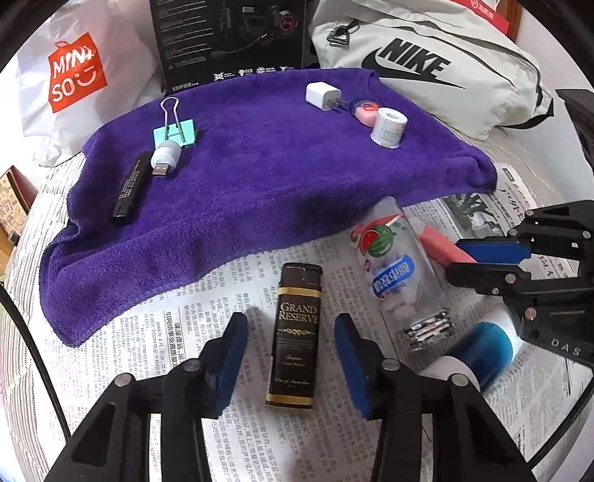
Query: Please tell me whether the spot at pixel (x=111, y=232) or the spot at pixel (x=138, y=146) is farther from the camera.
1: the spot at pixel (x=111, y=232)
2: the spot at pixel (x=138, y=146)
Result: 2: the spot at pixel (x=138, y=146)
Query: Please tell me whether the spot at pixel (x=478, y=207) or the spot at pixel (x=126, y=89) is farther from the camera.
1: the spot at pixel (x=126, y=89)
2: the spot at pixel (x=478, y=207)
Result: 1: the spot at pixel (x=126, y=89)
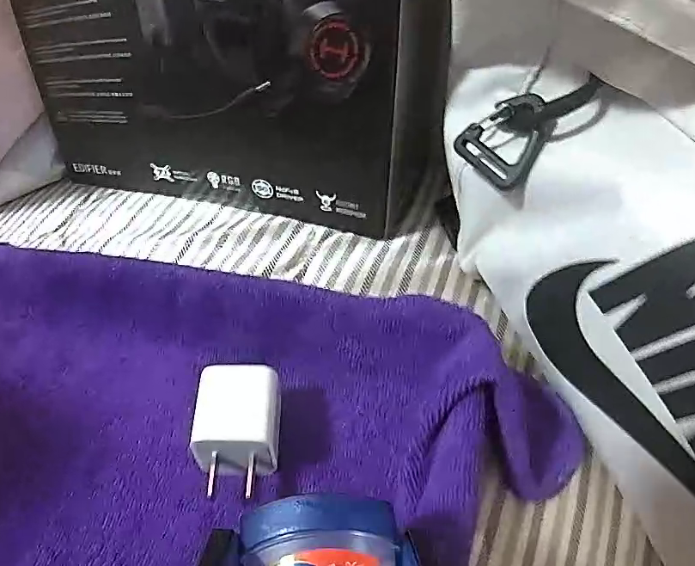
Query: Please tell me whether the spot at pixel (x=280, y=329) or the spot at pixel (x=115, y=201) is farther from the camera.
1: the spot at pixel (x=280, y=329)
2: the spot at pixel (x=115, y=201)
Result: 2: the spot at pixel (x=115, y=201)
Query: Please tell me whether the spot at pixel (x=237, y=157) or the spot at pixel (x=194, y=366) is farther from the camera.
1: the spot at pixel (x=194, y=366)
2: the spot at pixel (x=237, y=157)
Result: 2: the spot at pixel (x=237, y=157)
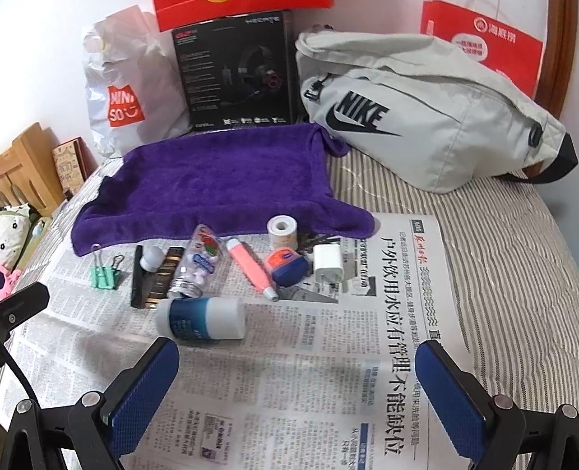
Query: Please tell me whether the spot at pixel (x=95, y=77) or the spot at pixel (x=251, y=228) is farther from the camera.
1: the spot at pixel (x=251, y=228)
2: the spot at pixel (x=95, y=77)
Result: 2: the spot at pixel (x=95, y=77)
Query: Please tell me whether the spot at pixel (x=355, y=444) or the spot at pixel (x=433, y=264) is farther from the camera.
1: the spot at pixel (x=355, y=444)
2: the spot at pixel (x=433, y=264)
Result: 2: the spot at pixel (x=433, y=264)
